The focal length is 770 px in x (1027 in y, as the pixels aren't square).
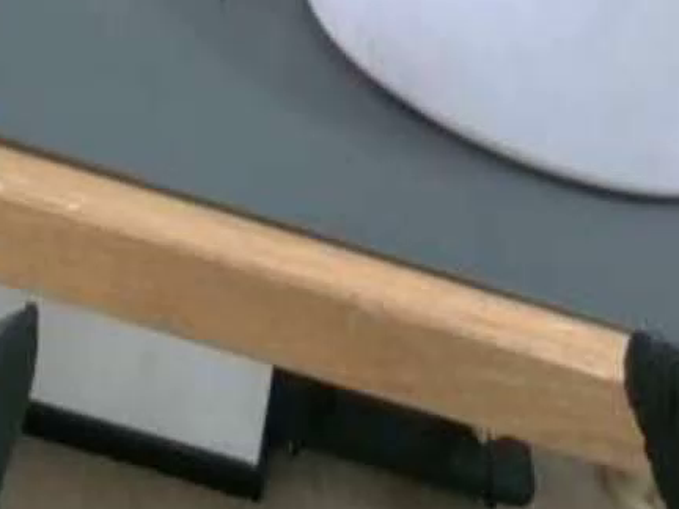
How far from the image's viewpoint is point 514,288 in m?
0.229

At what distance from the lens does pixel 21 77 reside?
0.246 m

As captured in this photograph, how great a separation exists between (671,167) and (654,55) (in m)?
0.036

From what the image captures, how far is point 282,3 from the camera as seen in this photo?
33.0 centimetres

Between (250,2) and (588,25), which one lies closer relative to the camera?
(588,25)

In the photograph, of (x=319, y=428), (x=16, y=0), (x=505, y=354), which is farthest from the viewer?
(x=319, y=428)

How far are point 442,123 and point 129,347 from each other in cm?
90.6

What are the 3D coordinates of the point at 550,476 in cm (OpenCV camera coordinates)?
(37.5, 30.0, 138.8)

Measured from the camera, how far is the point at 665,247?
0.859ft

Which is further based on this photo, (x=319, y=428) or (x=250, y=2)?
(x=319, y=428)

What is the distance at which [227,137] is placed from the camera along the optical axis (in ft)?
0.820

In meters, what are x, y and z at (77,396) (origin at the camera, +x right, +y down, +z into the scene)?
(-0.406, 0.165, 1.147)

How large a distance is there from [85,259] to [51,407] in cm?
102.2

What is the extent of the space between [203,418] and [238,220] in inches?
37.62

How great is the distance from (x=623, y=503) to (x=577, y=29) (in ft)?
4.218

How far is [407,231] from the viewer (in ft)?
0.774

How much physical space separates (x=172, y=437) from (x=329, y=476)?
0.272 meters

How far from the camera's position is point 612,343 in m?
0.225

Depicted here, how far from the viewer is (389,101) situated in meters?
0.289

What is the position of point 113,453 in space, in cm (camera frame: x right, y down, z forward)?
(-36.0, 23.7, 117.8)

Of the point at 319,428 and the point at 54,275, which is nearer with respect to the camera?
the point at 54,275

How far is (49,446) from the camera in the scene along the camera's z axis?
3.868 ft

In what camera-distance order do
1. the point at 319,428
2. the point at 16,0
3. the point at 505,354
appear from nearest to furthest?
1. the point at 505,354
2. the point at 16,0
3. the point at 319,428
